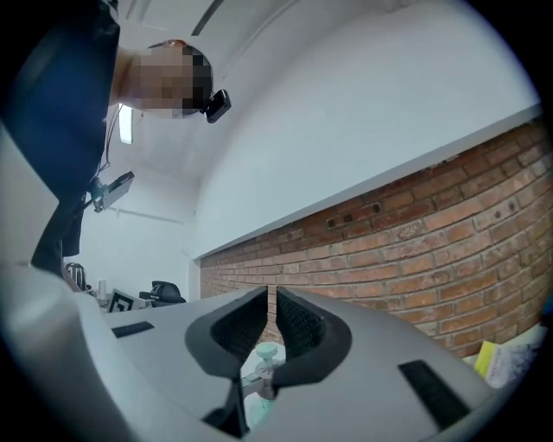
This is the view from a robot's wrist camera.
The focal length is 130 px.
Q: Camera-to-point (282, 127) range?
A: About 69.6 centimeters.
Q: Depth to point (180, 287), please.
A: About 182.0 centimeters.
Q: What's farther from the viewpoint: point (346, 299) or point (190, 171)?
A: Point (190, 171).
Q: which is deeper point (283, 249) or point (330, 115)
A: Point (283, 249).
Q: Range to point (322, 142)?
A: About 47.0 centimeters.
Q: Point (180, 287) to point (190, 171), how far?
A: About 225.4 centimeters.
